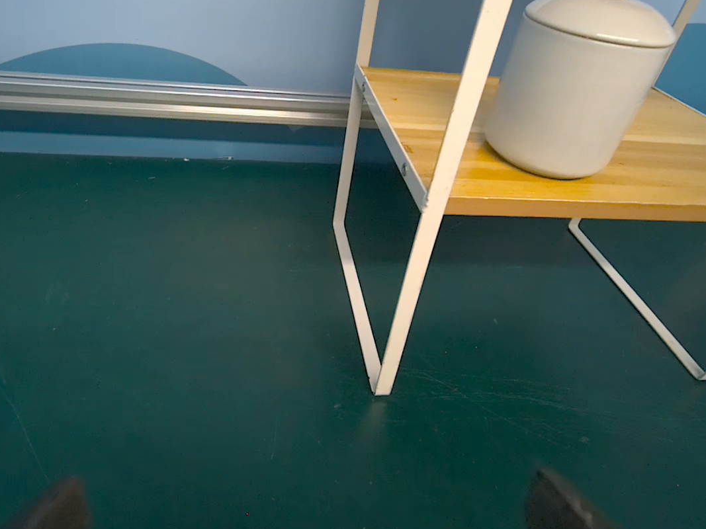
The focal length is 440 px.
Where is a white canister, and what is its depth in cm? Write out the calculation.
Pixel: (593, 46)
Endpoints: (514, 43), (638, 109)
Span in pixels = √((638 - 514)² + (109 - 43)²) = 140 px
Physical span ≈ 7.1 cm
Depth = focal length · physical span / span in pixels = 440 · 7.1 / 140 = 22.3 cm
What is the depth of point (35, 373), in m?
0.308
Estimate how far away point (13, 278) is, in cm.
36.9
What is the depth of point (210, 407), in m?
0.302
